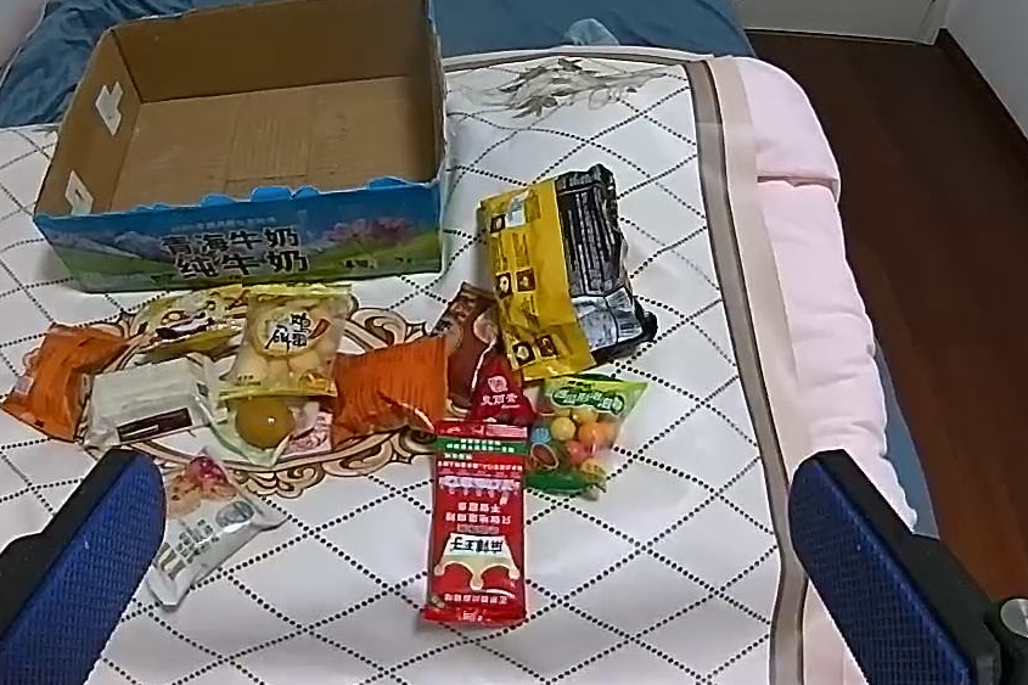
Would tapping the cardboard box seen at (269,141) from the left move it closer to the middle of the image?
yes
After a left-right mirror of this image, would the cardboard box seen at (269,141) sit in the left or right half?
right
